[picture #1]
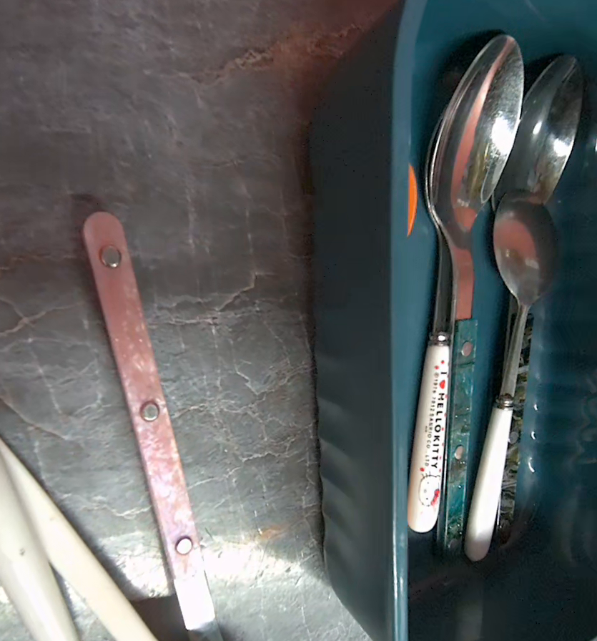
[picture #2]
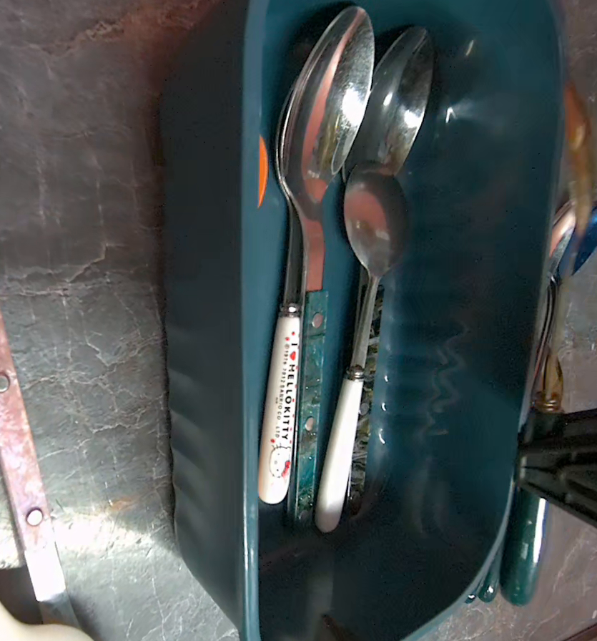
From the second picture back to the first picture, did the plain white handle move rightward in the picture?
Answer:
Yes
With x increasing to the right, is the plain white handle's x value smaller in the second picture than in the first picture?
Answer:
Yes
